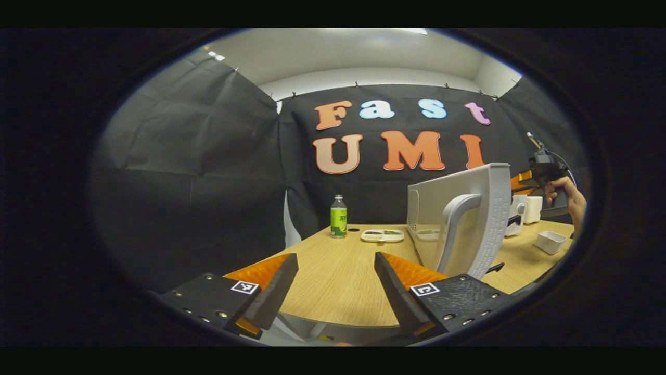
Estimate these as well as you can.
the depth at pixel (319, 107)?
1.189 metres
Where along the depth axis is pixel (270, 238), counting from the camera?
0.994 metres
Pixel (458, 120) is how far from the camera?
0.843 metres
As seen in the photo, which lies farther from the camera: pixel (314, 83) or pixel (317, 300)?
pixel (314, 83)
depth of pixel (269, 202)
1.006 metres
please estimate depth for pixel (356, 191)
1.034 metres
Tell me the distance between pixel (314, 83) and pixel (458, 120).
1.753 metres
